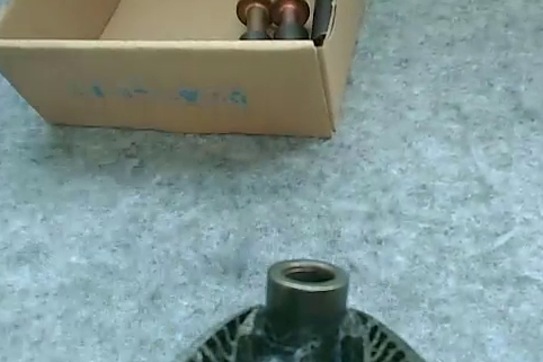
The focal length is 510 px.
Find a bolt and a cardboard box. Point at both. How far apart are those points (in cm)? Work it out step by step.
Bolt: at (290, 8), depth ≈ 26.0 cm
Cardboard box: at (101, 45), depth ≈ 20.8 cm
Offset in the image plane ≈ 8.1 cm
Depth offset = 26.0 - 20.8 = 5.2 cm
Distance = sqrt(offset in the image plane^2 + depth offset^2) = sqrt(8.1^2 + 5.2^2) = 9.6 cm
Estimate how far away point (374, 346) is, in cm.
10.9
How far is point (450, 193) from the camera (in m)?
0.208
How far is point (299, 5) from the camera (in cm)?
26.1
